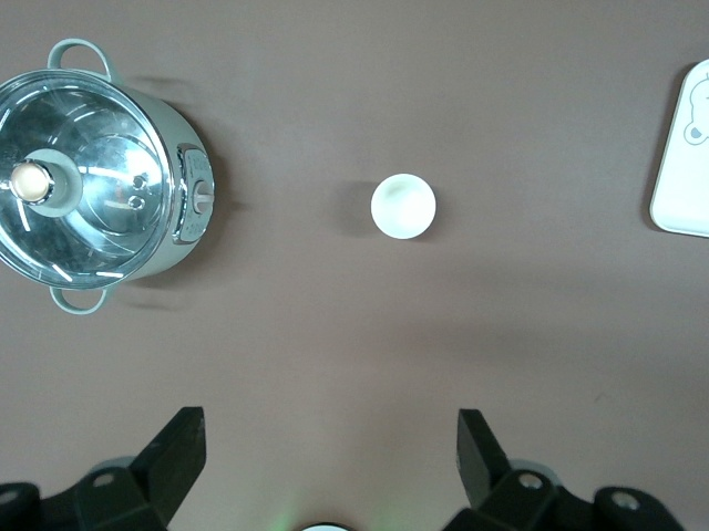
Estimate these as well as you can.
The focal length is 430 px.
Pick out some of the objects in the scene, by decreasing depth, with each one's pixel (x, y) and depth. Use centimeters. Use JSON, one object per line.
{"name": "white plastic board", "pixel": [680, 198], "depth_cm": 56.8}
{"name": "electric cooking pot", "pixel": [104, 184], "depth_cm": 55.0}
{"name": "white round object", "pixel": [403, 205], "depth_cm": 52.2}
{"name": "white round object", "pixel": [31, 183], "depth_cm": 41.8}

